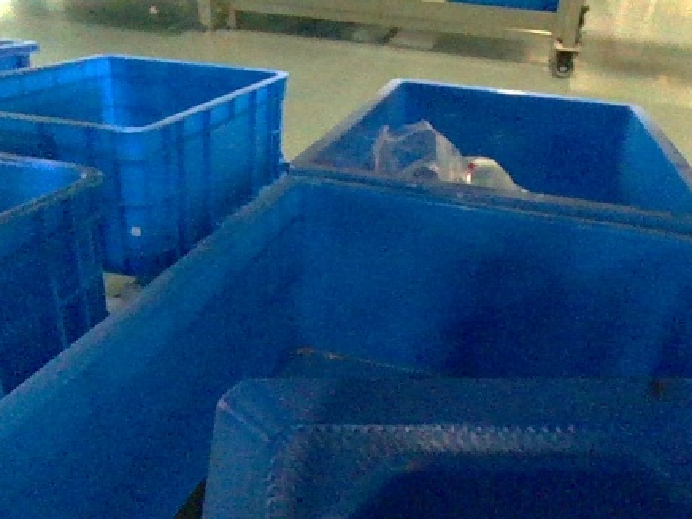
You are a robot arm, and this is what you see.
which farther pixel [130, 216] or pixel [627, 145]: pixel [627, 145]
farther from viewpoint pixel [59, 196] vs pixel [23, 467]: pixel [59, 196]
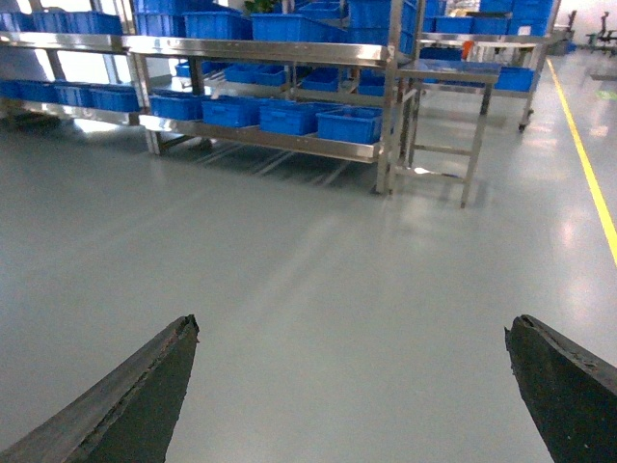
which farther pixel [193, 30] or pixel [585, 433]: pixel [193, 30]
farther from viewpoint pixel [248, 40] vs pixel [181, 385]: pixel [248, 40]
